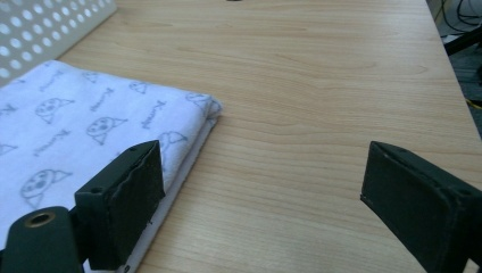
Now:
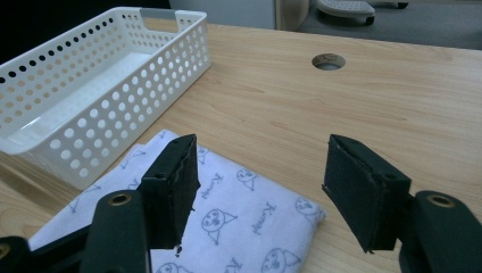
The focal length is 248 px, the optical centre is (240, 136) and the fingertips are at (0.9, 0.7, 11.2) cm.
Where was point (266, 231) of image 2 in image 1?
[155, 124]
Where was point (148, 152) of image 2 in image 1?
[29, 81]
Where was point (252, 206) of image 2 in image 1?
[143, 106]
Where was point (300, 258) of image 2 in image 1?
[186, 137]
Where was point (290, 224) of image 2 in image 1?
[178, 110]
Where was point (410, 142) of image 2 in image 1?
[309, 45]
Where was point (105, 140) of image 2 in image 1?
out of view
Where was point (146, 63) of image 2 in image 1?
out of view
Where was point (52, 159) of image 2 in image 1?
out of view
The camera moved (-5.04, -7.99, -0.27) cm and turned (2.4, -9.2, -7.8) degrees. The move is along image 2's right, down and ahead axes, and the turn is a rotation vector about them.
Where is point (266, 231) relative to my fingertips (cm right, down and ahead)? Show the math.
In image 1: (155, 124)
Lens distortion: small
Corrected for the turn = (155, 124) rotated by (-2.4, 9.2, 7.8) degrees = (199, 126)
Parallax in y = 126 - 231 = -105 px
Pixels from centre = 126 - 136 = -10 px
Depth = (focal length · move down - pixels from centre · move ahead) / parallax = (248 · (-7.99) - (-10) · (-0.27)) / (-105) = (-1981.52 - 2.7) / (-105) = -1984.22 / (-105) = 18.9 cm
Right of the camera = (x - centre x) · depth / focal length = (266 - 240) · 18.9 / 248 = 2.0 cm
Down from the camera = (y - centre y) · depth / focal length = (231 - 136) · 18.9 / 248 = 7.2 cm
Offset = (right, down, depth) - fingertips = (2.0, 7.2, 18.9) - (0.9, 0.7, 11.2) = (1.1, 6.5, 7.7) cm
Would closing now pinch that exact spot? no
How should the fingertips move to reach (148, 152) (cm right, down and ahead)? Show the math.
In image 1: (29, 81)
Lens distortion: small
Corrected for the turn = (29, 81) rotated by (-2.4, 9.2, 7.8) degrees = (99, 75)
Parallax in y = 75 - 152 = -77 px
Pixels from centre = 75 - 136 = -61 px
Depth = (focal length · move down - pixels from centre · move ahead) / parallax = (248 · (-7.99) - (-61) · (-0.27)) / (-77) = (-1981.52 - 16.47) / (-77) = -1997.99 / (-77) = 25.9 cm
Right of the camera = (x - centre x) · depth / focal length = (148 - 240) · 25.9 / 248 = -9.6 cm
Down from the camera = (y - centre y) · depth / focal length = (152 - 136) · 25.9 / 248 = 1.7 cm
Offset = (right, down, depth) - fingertips = (-9.6, 1.7, 25.9) - (0.9, 0.7, 11.2) = (-10.5, 1.0, 14.7) cm
Would closing now pinch that exact spot? no
